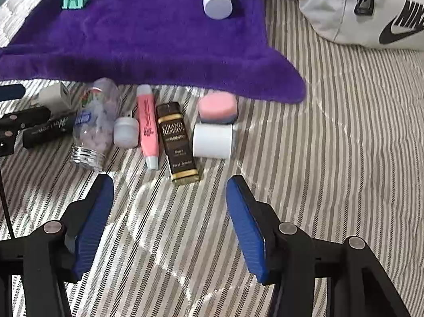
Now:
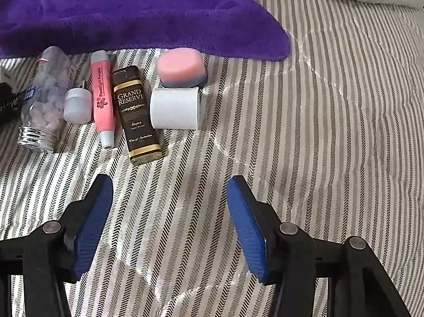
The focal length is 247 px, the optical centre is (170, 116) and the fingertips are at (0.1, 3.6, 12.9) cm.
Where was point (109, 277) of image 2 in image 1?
[147, 279]
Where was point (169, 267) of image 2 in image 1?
[200, 271]
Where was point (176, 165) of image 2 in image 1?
[210, 187]
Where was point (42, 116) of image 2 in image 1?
[92, 138]
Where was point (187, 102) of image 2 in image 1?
[222, 136]
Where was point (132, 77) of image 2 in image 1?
[174, 112]
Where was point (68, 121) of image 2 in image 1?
[116, 144]
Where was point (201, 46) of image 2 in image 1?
[233, 89]
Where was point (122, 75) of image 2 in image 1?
[165, 109]
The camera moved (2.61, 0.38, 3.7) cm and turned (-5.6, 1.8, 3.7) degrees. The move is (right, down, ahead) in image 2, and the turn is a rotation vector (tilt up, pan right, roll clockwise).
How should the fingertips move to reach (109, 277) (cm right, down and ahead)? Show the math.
In image 1: (147, 279)
Lens distortion: too large to triangulate
Estimated depth ≈ 14.1 cm
Right of the camera ≈ -4.2 cm
Down from the camera ≈ 11.1 cm
From the fingertips = (right, down, depth) − fingertips = (-4.2, 11.1, 14.1) − (0.1, 3.6, 12.9) = (-4.3, 7.5, 1.2) cm
Would the fingertips close on that exact spot? no
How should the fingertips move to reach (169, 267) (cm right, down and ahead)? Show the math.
In image 1: (200, 271)
Lens distortion: too large to triangulate
Estimated depth ≈ 14.1 cm
Right of the camera ≈ -0.1 cm
Down from the camera ≈ 9.9 cm
From the fingertips = (right, down, depth) − fingertips = (-0.1, 9.9, 14.1) − (0.1, 3.6, 12.9) = (-0.2, 6.3, 1.2) cm
Would the fingertips close on that exact spot? no
